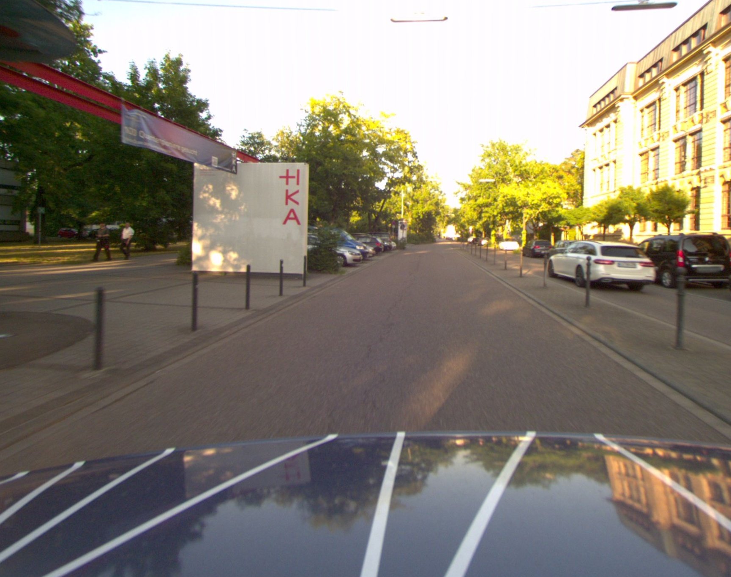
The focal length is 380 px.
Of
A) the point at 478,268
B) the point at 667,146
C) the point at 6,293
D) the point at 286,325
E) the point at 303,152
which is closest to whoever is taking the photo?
the point at 286,325

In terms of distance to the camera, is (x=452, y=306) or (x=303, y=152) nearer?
(x=452, y=306)

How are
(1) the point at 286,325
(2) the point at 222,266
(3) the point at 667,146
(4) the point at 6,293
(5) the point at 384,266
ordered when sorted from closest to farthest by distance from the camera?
(1) the point at 286,325, (4) the point at 6,293, (2) the point at 222,266, (5) the point at 384,266, (3) the point at 667,146

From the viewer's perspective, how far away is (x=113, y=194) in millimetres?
26055

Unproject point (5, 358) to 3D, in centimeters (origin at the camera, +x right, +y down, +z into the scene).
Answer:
(-458, 86, 556)

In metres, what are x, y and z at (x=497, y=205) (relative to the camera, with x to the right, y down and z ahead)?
(16.01, -9.98, 44.34)

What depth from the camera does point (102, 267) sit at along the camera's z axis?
54.4ft

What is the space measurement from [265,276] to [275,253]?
849mm

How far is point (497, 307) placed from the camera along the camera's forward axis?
8391 mm

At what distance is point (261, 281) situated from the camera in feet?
43.7

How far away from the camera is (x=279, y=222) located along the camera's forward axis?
43.6ft

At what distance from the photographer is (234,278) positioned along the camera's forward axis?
13.8 metres

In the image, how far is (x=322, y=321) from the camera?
26.1ft

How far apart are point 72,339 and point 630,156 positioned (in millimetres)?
45920

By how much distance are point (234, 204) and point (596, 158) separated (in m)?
46.7

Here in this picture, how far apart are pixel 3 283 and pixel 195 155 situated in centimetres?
652

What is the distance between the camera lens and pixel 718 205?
2536 cm

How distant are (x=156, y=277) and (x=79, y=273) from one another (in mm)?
3326

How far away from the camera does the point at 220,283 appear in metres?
12.8

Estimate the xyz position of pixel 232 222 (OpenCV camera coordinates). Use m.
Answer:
(-4.52, -2.32, 13.58)

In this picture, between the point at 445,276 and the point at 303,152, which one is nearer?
the point at 445,276

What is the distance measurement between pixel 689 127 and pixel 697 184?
5.01 m

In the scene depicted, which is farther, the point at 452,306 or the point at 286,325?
the point at 452,306
